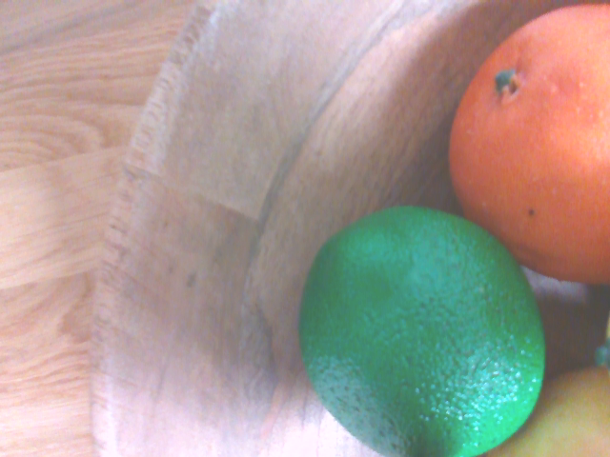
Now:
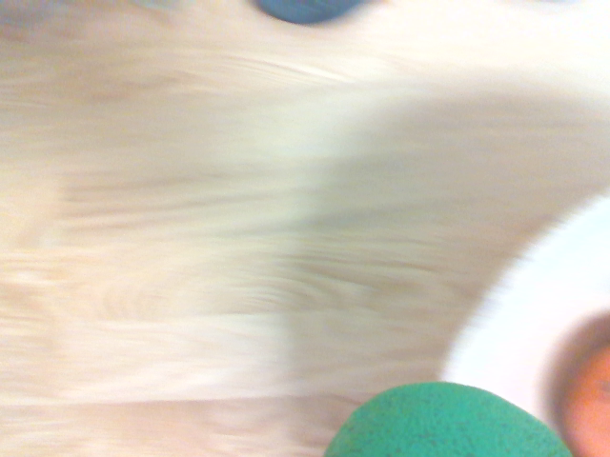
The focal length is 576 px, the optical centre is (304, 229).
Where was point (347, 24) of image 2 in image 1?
out of view
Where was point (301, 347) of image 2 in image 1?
[79, 209]
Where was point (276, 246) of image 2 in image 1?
[23, 71]
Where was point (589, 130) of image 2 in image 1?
out of view
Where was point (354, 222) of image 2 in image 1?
[128, 18]
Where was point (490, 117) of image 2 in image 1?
out of view
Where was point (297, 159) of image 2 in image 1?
out of view
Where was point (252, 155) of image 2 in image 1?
out of view
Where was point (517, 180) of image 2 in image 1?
out of view
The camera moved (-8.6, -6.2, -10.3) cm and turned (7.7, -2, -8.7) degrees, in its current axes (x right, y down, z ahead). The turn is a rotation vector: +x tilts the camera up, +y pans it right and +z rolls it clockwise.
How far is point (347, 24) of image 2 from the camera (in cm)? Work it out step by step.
In image 1: out of view, so can't triangulate
Depth ≈ 39.5 cm
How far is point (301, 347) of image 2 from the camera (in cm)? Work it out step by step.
In image 1: (79, 209)
Lens distortion: small
With the camera's turn undone = (79, 209) rotated by (-7.7, 2, 8.7) degrees = (101, 254)
Disparity in x = 101 − 301 = -200 px
Pixels from centre = 101 − 304 = -203 px
Depth = (focal length × move right − pixels from centre × move ahead) / disparity = (576 × (-8.6) − (-203) × (-10.3)) / (-200) = (-4953.6 − 2090.9) / (-200) = -7044.5 / (-200) = 35.2 cm
